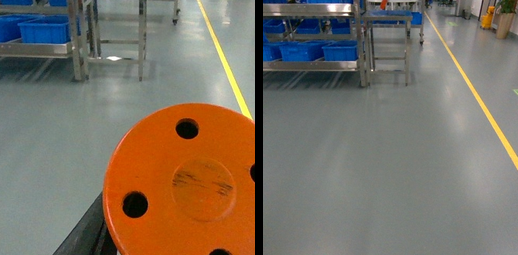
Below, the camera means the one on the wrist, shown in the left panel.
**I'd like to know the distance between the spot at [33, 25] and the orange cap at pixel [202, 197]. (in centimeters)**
around 252.7 cm

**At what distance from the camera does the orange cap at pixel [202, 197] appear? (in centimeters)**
around 6.7 cm

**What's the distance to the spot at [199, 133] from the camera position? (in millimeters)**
around 69 mm

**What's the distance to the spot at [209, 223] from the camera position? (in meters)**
around 0.066 m

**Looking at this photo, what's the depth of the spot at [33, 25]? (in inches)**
around 92.8 in

